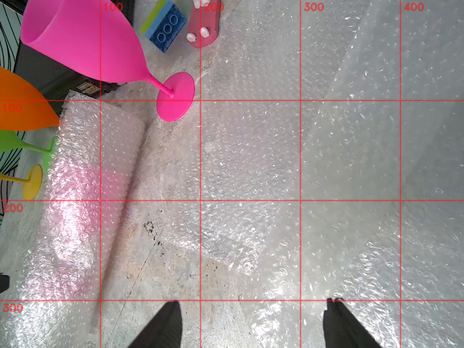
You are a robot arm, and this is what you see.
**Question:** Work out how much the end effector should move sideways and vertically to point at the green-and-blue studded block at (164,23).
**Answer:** 5.1 in to the left; 5.2 in up

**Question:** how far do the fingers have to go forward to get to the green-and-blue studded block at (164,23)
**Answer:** 14.5 in

